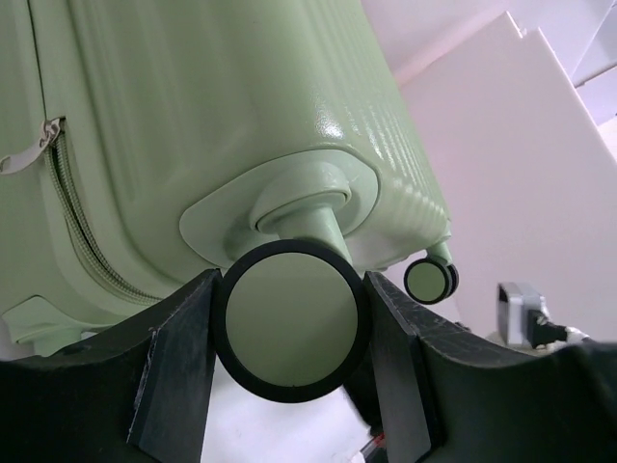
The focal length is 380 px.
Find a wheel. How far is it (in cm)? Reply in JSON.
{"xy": [290, 318], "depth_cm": 12.5}
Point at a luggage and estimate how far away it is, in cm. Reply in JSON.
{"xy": [243, 127], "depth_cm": 15.3}
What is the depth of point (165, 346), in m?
0.084
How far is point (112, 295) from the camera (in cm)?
19.2
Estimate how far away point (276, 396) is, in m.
0.123
